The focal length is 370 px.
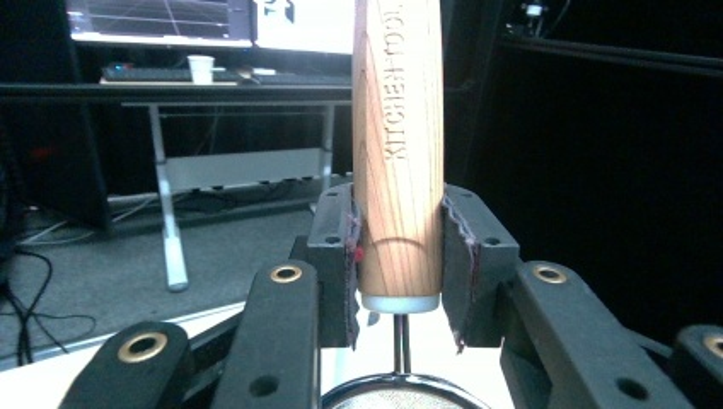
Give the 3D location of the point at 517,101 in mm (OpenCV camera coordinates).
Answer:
(517, -344, 1223)

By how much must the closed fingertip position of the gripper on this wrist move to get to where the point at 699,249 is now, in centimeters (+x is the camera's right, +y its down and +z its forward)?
(76.3, 10.0, 72.8)

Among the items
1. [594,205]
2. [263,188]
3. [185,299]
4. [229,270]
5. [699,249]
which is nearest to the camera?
[699,249]

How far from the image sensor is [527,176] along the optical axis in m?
1.223

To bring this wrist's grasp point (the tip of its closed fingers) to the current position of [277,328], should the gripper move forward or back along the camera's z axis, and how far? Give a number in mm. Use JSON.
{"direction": "back", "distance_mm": 53}

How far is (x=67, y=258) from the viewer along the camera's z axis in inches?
57.50

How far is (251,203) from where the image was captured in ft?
6.540

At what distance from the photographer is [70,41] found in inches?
49.14

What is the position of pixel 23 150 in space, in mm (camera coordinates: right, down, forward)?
(-1480, -237, 1606)

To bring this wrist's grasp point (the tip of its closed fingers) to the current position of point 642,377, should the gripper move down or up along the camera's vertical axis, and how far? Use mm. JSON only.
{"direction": "down", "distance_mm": 22}

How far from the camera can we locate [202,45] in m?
1.561

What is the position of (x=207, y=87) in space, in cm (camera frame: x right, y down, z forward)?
(-40.4, -30.6, 96.3)

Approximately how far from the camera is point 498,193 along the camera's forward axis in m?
1.347

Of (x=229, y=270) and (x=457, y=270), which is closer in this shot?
(x=457, y=270)

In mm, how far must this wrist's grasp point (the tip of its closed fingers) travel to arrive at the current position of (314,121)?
1863

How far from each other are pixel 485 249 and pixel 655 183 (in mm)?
1075

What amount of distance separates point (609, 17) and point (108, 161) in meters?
2.084

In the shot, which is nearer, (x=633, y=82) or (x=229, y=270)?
(x=633, y=82)

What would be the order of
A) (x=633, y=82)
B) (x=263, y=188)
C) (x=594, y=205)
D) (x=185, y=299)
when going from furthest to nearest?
1. (x=263, y=188)
2. (x=185, y=299)
3. (x=594, y=205)
4. (x=633, y=82)

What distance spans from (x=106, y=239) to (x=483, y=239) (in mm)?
1901

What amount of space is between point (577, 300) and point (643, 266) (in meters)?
1.124

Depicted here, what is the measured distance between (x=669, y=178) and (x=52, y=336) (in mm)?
1775

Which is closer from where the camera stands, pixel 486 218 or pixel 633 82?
pixel 486 218

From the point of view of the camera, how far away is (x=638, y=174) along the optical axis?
3.033 ft

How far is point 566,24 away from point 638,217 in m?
0.639

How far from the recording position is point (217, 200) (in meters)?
1.965

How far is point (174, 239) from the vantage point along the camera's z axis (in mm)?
1533
